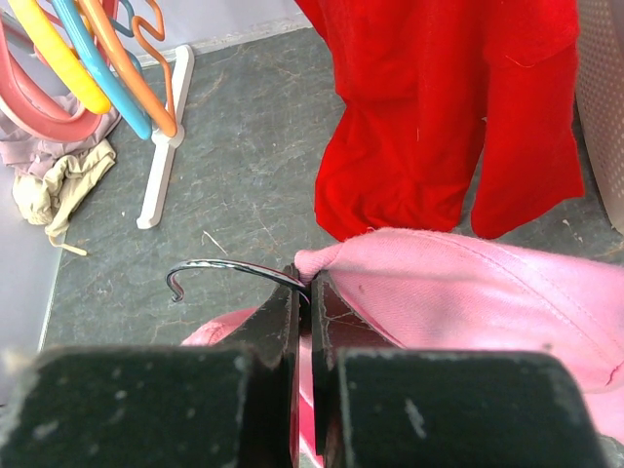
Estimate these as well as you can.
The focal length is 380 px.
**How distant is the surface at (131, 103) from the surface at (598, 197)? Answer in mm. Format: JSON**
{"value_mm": 493}

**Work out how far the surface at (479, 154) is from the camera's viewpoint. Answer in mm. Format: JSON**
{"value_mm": 364}

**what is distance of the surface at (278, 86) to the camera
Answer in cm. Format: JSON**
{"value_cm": 66.1}

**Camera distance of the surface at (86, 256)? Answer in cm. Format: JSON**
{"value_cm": 73.7}

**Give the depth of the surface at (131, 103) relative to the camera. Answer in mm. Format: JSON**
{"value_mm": 224}

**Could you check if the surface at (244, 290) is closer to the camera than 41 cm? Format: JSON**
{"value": false}

